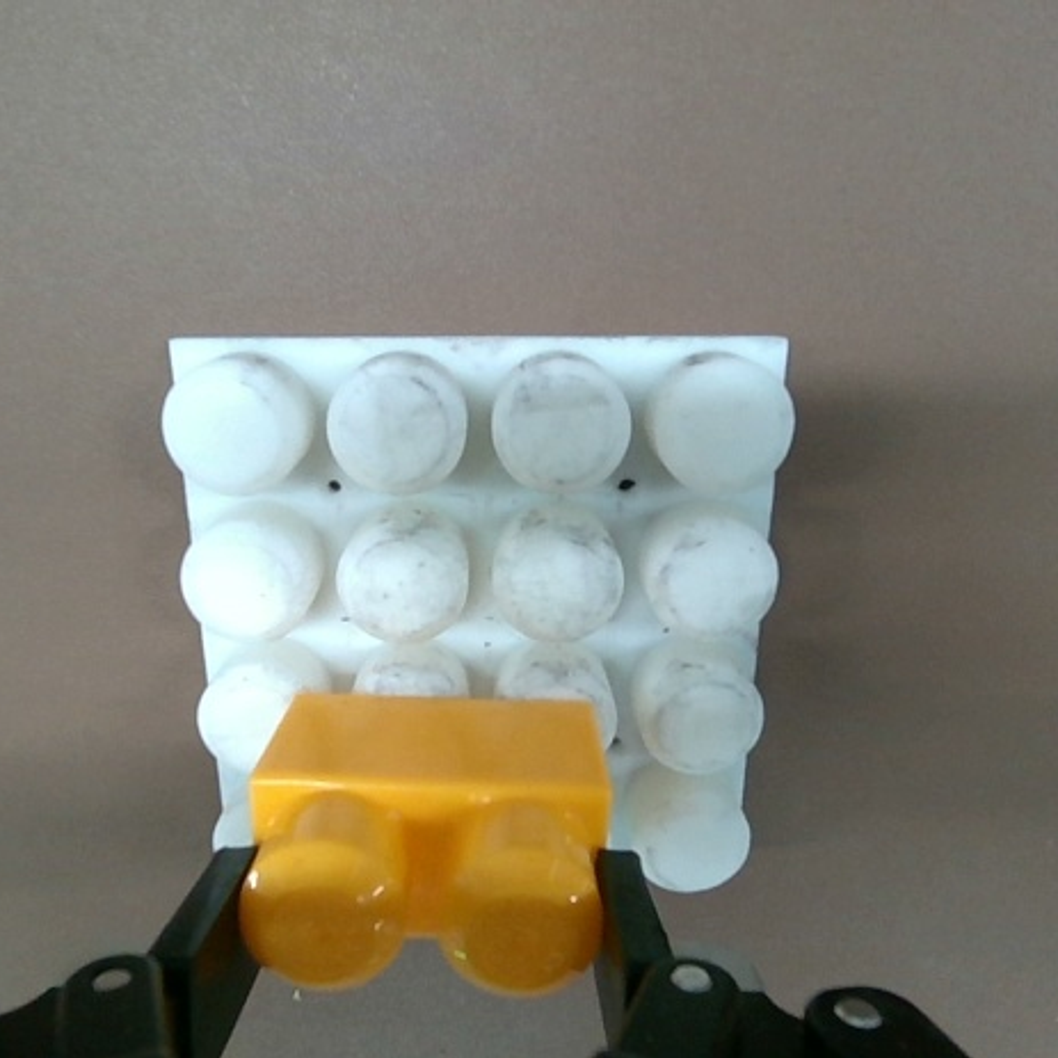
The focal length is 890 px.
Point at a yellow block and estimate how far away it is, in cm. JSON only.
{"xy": [412, 816], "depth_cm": 15.2}
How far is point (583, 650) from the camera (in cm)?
20.4
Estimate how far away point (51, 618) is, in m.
0.207
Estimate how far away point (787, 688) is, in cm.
21.5
